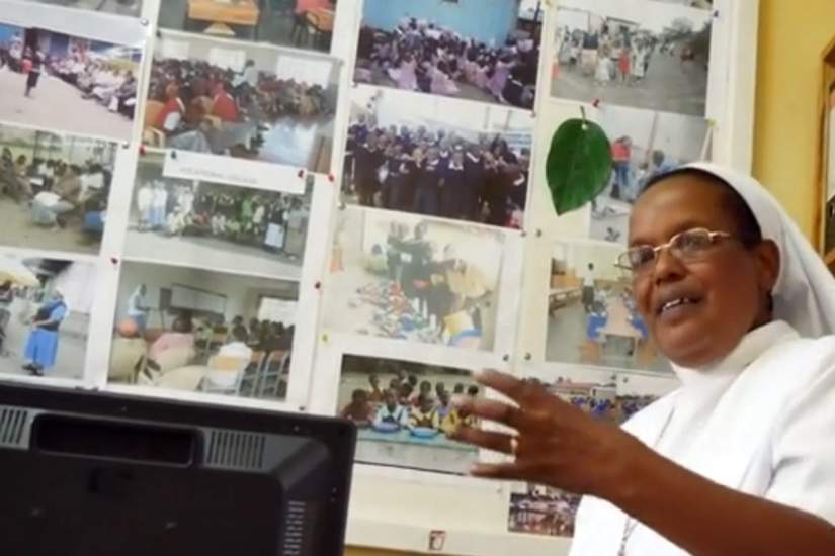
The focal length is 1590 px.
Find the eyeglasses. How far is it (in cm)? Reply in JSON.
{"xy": [676, 247], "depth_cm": 151.9}
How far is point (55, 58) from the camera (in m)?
1.841
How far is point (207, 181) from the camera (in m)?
1.830
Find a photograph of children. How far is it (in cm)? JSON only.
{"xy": [242, 100], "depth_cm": 186.4}
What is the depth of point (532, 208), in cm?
187.9
